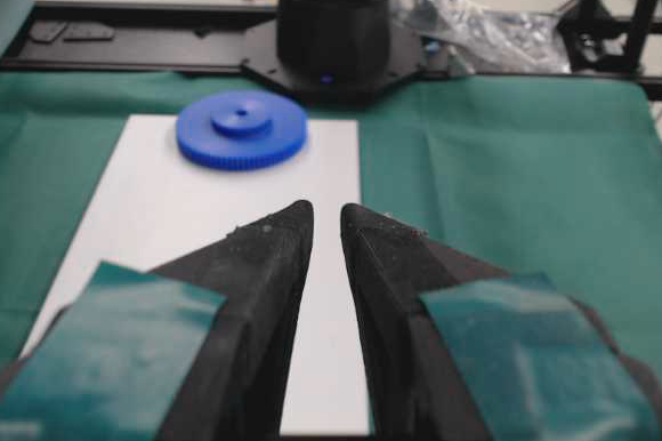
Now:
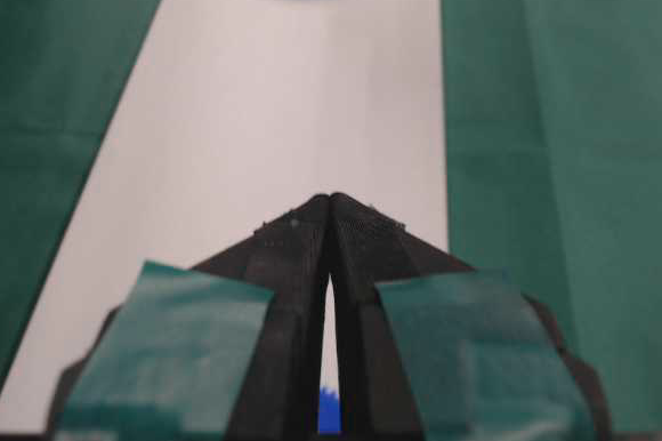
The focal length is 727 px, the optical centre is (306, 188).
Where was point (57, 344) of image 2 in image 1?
out of view
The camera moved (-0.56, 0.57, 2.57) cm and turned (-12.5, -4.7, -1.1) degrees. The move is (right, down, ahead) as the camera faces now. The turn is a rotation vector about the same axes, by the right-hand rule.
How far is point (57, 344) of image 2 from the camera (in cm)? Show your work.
Match in image 1: out of view, so can't triangulate
Depth by eye ≈ 30.0 cm
